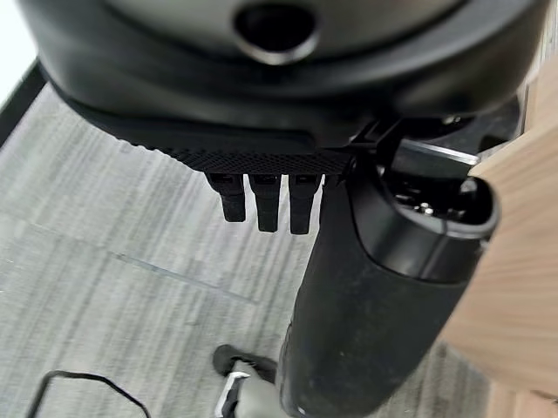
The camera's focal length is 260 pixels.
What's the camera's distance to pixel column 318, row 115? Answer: Approximately 5.3 centimeters.
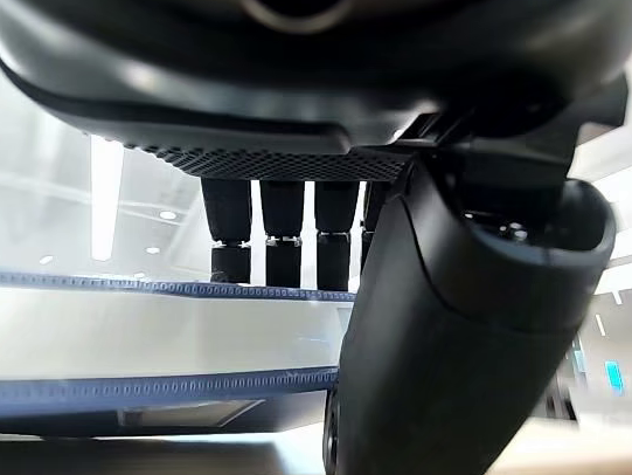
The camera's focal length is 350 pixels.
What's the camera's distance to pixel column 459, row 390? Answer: Approximately 6.2 centimeters.
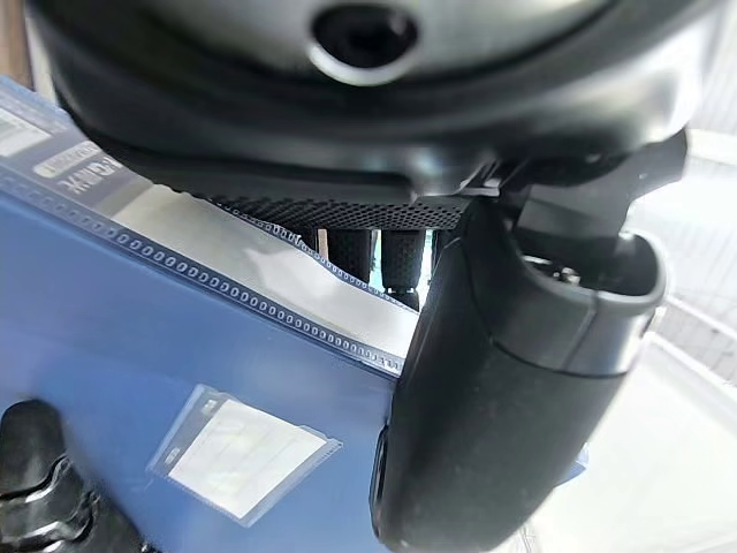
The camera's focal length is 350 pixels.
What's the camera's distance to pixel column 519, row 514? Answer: Approximately 8.0 centimeters.
